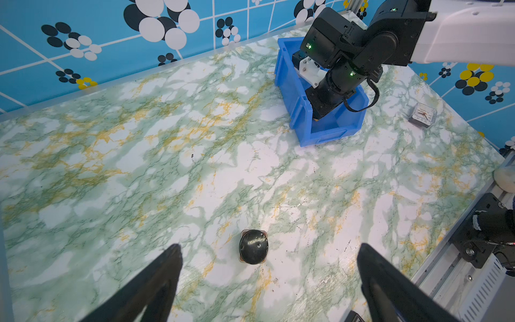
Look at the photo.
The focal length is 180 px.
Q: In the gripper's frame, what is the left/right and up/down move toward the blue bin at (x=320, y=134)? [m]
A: Right: 0.132 m, then down: 0.065 m
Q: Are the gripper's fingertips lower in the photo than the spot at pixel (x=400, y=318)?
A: No
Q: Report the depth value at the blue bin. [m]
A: About 0.418 m
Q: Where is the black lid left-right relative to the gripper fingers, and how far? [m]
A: Left: 0.015 m
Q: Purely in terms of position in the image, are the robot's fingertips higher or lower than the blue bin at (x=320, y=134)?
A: Lower
